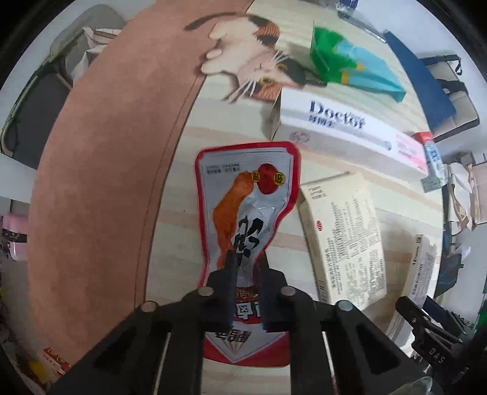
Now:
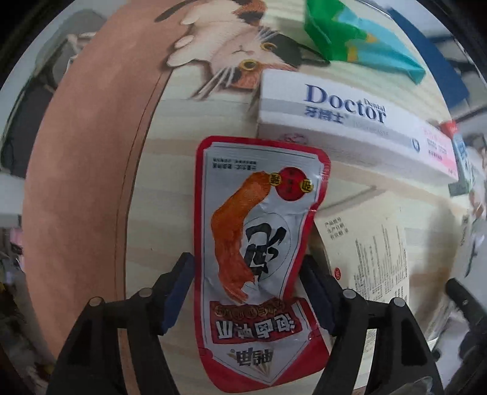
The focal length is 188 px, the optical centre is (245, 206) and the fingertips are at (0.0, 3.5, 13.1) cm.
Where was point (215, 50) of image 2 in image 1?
[241, 66]
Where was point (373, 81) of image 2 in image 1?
[360, 99]
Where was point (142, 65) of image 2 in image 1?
[178, 67]
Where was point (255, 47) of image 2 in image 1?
[271, 67]
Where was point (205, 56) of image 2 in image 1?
[232, 69]
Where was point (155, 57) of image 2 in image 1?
[190, 62]
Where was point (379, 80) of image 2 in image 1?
[365, 99]
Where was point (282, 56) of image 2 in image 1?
[292, 77]
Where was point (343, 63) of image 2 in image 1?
[337, 85]
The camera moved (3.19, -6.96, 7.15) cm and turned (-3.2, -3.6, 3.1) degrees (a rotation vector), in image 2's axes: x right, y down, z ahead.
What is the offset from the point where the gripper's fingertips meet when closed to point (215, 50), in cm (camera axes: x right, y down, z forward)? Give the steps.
In image 1: (241, 66)
Lens distortion: too large to triangulate
Depth ≈ 13.6 cm
Right of the camera ≈ -3.0 cm
Down from the camera ≈ -15.4 cm
From the fingertips = (right, down, depth) - fingertips = (-3.0, -15.4, 13.6) - (0.0, 3.5, 13.1) = (-3.0, -18.9, 0.5) cm
Between the fingers? no
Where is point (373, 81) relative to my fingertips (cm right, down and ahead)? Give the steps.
In image 1: (360, 99)
Lens distortion: too large to triangulate
Depth ≈ 13.6 cm
Right of the camera ≈ 14.2 cm
Down from the camera ≈ -14.0 cm
From the fingertips = (right, down, depth) - fingertips = (14.2, -14.0, 13.6) - (0.0, 3.5, 13.1) = (14.2, -17.5, 0.5) cm
Between the fingers? no
